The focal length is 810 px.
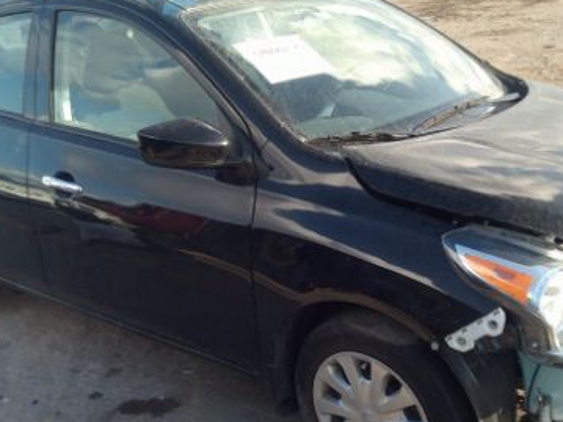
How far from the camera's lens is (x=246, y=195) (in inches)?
116

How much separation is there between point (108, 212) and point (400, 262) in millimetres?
1382

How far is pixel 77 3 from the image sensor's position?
12.0ft

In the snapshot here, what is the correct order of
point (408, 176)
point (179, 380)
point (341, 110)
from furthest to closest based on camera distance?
point (179, 380) → point (341, 110) → point (408, 176)

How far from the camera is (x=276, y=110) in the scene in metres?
3.03

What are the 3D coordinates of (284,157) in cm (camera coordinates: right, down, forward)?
(1, -19, 291)

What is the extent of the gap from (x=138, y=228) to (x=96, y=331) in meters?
1.35

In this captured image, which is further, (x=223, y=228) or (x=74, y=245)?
(x=74, y=245)

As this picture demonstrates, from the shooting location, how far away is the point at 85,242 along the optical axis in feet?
11.7

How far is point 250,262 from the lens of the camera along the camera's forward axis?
9.71 feet

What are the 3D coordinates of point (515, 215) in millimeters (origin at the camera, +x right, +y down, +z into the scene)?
(724, 14, 2488)

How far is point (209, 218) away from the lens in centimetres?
306

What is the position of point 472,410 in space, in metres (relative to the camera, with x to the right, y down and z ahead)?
(0.61, 0.63, 2.52)

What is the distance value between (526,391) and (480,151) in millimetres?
851

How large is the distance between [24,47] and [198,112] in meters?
1.19

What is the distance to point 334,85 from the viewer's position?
10.8ft

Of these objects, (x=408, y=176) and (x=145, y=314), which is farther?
(x=145, y=314)

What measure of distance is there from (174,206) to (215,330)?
51cm

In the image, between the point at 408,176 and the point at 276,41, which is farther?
the point at 276,41

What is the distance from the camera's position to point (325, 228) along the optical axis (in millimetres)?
2731

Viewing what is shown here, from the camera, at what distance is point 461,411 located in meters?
2.52

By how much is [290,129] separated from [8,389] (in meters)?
2.02

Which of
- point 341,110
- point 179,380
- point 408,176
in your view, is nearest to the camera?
point 408,176
